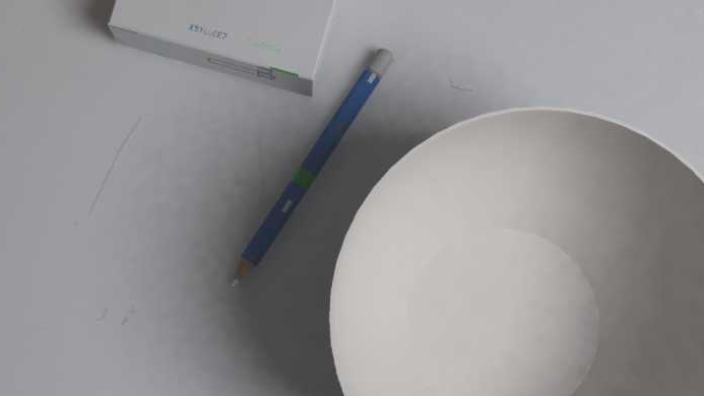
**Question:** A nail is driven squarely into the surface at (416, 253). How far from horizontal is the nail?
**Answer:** roughly 50 deg

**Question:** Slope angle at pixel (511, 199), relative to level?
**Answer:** roughly 42 deg

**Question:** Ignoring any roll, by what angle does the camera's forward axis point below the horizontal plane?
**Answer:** roughly 81 deg

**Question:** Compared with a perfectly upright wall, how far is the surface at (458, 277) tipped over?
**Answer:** roughly 90 deg

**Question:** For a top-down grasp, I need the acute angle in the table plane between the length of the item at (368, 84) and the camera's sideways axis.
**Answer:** roughly 57 deg

